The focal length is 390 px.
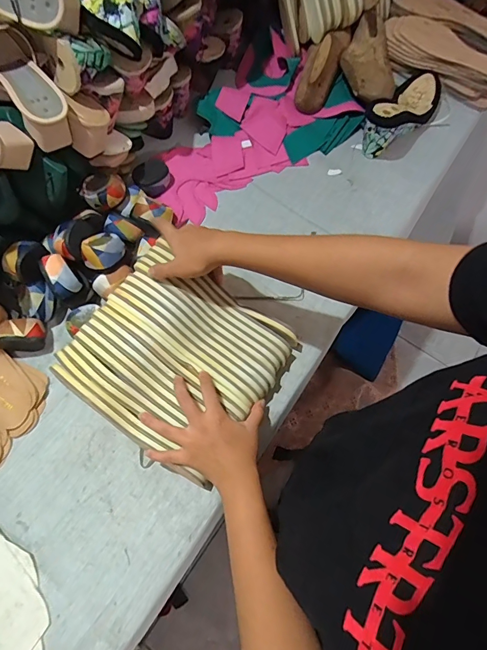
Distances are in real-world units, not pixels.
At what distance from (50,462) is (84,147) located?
0.438 m

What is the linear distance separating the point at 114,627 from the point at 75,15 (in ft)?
2.449

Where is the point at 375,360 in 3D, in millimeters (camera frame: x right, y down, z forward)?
(405, 107, 1196)

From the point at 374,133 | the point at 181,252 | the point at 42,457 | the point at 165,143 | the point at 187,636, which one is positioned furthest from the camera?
the point at 187,636

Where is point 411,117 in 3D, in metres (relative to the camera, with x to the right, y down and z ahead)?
(0.286, -0.353, 0.663)

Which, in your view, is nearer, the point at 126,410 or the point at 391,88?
the point at 126,410

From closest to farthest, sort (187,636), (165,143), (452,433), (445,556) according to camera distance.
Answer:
(445,556)
(452,433)
(165,143)
(187,636)

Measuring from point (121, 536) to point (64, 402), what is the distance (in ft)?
0.642

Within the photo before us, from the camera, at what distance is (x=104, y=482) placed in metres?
0.519

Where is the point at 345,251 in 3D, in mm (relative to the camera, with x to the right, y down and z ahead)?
(97, -70, 371)

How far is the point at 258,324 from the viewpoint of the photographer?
1.782ft

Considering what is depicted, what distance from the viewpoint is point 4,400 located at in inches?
21.61

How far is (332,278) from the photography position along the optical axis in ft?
1.254

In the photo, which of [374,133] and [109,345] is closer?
[109,345]

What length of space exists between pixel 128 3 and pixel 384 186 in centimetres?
46.7

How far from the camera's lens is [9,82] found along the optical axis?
485mm

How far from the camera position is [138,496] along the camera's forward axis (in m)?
0.511

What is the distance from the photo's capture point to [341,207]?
675mm

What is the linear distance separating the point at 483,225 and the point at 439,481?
1.184 m

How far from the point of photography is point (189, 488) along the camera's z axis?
1.679ft

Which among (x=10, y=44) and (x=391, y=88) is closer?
(x=10, y=44)

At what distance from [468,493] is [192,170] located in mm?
648

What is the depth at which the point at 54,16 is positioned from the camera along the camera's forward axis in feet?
1.490
